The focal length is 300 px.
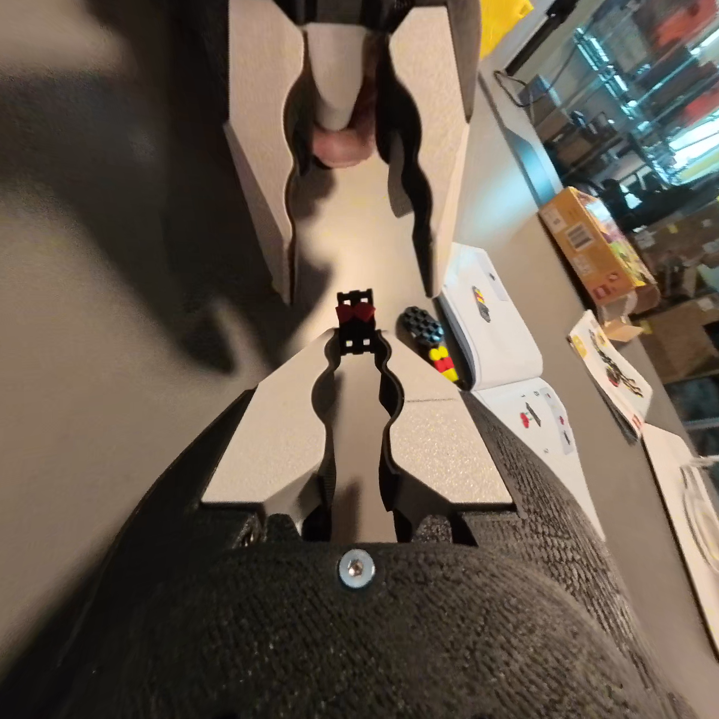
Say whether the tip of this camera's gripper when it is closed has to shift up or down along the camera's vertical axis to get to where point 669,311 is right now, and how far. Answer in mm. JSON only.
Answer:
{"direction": "up", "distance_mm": 324}

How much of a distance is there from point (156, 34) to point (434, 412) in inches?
10.16

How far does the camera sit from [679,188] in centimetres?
275.4

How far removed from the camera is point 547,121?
2883 millimetres

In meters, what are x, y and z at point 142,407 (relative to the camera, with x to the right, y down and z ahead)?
(-0.080, 0.017, 0.111)

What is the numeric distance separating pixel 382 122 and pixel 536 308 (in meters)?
0.26

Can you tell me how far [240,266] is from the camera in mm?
151

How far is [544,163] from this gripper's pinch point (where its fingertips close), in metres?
0.63

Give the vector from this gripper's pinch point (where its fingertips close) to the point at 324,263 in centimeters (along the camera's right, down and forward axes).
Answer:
(-2.1, -4.4, 2.9)

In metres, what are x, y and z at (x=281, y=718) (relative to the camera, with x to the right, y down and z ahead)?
(-0.010, 0.044, 0.037)

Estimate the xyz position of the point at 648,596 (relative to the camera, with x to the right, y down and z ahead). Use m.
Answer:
(0.238, 0.196, 0.249)

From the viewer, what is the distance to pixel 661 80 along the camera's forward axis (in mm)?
3043

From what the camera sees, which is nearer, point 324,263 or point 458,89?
point 458,89

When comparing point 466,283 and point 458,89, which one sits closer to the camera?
point 458,89

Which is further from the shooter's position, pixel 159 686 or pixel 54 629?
pixel 54 629

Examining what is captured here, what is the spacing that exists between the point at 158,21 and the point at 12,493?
25.3 centimetres

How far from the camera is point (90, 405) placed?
103 millimetres

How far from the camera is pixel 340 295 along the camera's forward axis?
13.3cm

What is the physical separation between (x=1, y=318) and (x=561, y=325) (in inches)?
16.70

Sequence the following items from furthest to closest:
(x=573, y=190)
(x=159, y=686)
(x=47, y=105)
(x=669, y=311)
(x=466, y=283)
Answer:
(x=669, y=311)
(x=573, y=190)
(x=466, y=283)
(x=47, y=105)
(x=159, y=686)

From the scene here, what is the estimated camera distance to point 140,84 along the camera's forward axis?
15.5cm

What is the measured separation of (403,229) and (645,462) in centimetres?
37.4

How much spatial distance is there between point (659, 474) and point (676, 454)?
0.09 meters

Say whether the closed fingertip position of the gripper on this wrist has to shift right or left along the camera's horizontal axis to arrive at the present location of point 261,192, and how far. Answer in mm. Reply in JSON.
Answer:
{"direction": "left", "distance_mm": 34}

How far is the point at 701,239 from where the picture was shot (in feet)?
9.04

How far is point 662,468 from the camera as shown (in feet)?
1.16

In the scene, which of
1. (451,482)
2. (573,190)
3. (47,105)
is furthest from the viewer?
(573,190)
